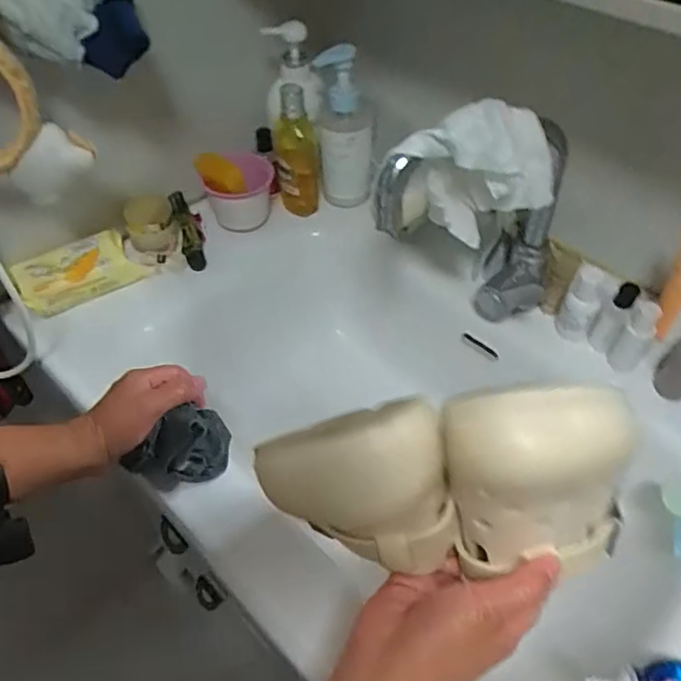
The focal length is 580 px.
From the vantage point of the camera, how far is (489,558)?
33.9 cm

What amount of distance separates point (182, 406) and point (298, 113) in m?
0.38

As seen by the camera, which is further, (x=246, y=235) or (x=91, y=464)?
(x=246, y=235)

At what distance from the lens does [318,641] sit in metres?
0.43

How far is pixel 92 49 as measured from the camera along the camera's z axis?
1.618 feet

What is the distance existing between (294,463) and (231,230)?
49.2cm

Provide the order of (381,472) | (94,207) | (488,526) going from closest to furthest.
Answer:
(381,472) < (488,526) < (94,207)

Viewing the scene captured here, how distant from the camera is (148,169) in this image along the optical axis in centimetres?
73.0

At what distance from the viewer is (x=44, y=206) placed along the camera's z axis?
0.58m

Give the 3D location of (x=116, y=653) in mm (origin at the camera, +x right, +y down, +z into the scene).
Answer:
(-353, 494, 922)

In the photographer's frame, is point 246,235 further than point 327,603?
Yes

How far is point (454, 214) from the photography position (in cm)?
51.4

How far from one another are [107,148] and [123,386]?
32.3 centimetres

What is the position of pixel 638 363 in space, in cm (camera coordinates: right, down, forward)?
(29.2, 2.3, 57.3)

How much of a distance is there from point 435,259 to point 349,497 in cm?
46.8

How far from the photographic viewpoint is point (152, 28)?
0.60 m

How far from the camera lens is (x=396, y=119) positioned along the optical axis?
687 millimetres

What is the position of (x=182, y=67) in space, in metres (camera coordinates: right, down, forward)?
(-0.189, -0.328, 0.702)

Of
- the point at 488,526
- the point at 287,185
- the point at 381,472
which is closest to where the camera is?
the point at 381,472

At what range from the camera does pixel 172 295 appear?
0.67 m

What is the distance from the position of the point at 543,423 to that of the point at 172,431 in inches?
12.36

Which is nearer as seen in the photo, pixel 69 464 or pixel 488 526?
pixel 488 526

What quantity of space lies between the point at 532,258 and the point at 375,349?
0.24m
